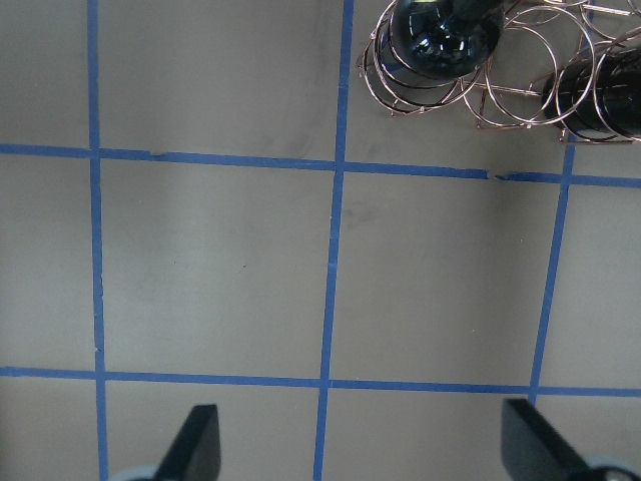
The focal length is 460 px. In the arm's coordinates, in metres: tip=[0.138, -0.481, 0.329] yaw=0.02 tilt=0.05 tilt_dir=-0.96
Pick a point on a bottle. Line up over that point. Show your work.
Bottle: pixel (442, 39)
Spot straight below the gripper: (327, 255)
Offset right in the image ≈ 0.067 m
Offset up in the image ≈ 0.163 m
Image right, in the arm's axes = (cos(yaw), sin(yaw)) = (cos(0.02), sin(0.02)) = (1.000, 0.020)
Image up, in the arm's axes = (-sin(yaw), cos(yaw)) = (-0.020, 1.000)
Move = offset right × image right + offset up × image up = 0.067 × (1.000, 0.020) + 0.163 × (-0.020, 1.000) = (0.064, 0.164) m
New position = tip + move = (0.138, -0.481) + (0.064, 0.164) = (0.202, -0.317) m
Length of the move = √(0.064² + 0.164²) = 0.176 m
Lined up before the move (within 0.02 m)? 0.176 ≥ 0.02, so no
